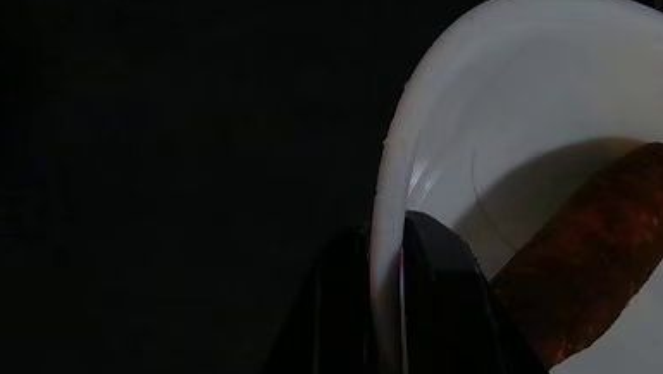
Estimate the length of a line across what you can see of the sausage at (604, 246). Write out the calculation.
Real size ≈ 2.2 cm
Edge pixels: (563, 205), (643, 285)
Apparent size = √((643 - 563)² + (285 - 205)²) = 113 px
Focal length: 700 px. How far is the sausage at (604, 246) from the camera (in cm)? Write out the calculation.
Distance = focal length · real size / apparent size = 700 · 2.2 / 113 = 13.6 cm
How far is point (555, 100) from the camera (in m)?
0.151
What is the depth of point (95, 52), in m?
0.571
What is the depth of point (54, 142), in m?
0.563
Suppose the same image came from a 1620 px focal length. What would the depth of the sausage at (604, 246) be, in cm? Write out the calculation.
Distance = focal length · real size / apparent size = 1620 · 2.2 / 113 = 31.5 cm
